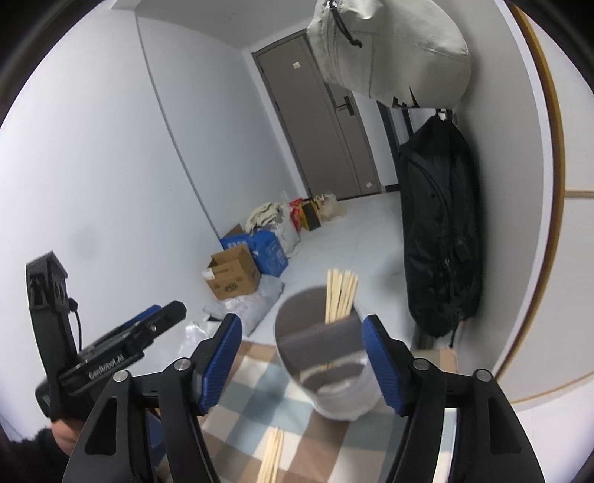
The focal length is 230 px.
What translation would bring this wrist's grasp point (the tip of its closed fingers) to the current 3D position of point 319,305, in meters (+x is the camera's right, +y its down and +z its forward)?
(0.020, 0.025, 0.162)

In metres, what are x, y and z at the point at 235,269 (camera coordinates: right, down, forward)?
(-0.352, 0.058, 1.160)

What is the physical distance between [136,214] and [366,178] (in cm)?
215.3

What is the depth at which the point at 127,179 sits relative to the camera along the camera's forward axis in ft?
2.775

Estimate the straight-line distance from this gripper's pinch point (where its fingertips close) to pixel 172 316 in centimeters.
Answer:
11.8

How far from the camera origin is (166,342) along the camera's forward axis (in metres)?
0.963

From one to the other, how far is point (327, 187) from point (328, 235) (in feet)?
3.085

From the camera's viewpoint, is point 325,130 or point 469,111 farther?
point 325,130

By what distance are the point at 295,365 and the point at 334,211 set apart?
1898 mm

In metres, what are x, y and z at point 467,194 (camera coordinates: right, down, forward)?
(0.259, -0.101, 0.283)

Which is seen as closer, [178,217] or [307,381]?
[307,381]

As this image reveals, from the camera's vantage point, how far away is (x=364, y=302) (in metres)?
1.063

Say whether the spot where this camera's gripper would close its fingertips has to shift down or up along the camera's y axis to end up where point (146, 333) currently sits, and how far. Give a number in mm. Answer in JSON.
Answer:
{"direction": "down", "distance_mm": 21}

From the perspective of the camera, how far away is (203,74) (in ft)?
4.200

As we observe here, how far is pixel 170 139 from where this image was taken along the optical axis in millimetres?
1084

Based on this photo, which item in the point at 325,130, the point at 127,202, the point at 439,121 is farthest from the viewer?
the point at 325,130

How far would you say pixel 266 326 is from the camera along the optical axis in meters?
1.147

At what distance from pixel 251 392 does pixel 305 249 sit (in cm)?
141.3

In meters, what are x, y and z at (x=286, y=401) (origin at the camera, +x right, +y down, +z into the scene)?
(-0.029, 0.241, 0.332)

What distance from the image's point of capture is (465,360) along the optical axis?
1.500 ft

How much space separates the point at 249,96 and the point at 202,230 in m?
1.559

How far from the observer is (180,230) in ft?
3.790

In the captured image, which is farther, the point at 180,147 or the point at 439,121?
the point at 180,147

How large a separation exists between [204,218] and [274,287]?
2.023 feet

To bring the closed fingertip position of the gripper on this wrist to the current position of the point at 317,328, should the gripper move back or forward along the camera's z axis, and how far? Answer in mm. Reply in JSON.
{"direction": "forward", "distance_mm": 140}

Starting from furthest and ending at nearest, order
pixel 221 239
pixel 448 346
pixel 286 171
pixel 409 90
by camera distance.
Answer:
1. pixel 286 171
2. pixel 221 239
3. pixel 448 346
4. pixel 409 90

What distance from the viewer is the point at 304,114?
2093 mm
